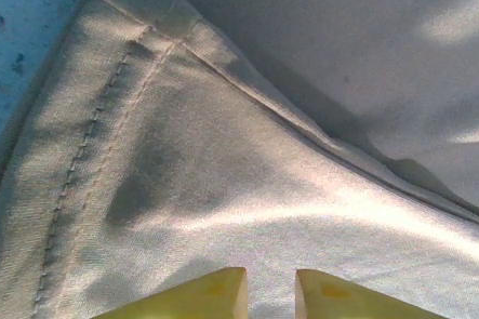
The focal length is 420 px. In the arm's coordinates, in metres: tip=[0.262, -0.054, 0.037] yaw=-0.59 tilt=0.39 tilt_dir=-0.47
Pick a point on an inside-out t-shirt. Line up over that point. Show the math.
Inside-out t-shirt: at (373, 72)
Spot straight below the gripper: (233, 221)
Offset right in the picture: about 0.041 m
Offset up in the picture: about 0.038 m
Picture right, in the arm's axes = (cos(yaw), sin(yaw)) = (cos(-0.59), sin(-0.59)) = (0.831, -0.556)
Picture up, in the arm's axes = (-sin(yaw), cos(yaw)) = (0.556, 0.831)
Move = offset right * picture right + offset up * picture up = 0.041 * (0.831, -0.556) + 0.038 * (0.556, 0.831) = (0.055, 0.009) m
New position = tip + move = (0.262, -0.054) + (0.055, 0.009) = (0.317, -0.045) m
Distance to move = sqrt(0.055^2 + 0.009^2) = 0.056 m
Lined up before the move (within 0.02 m)? 0.056 >= 0.02, so no
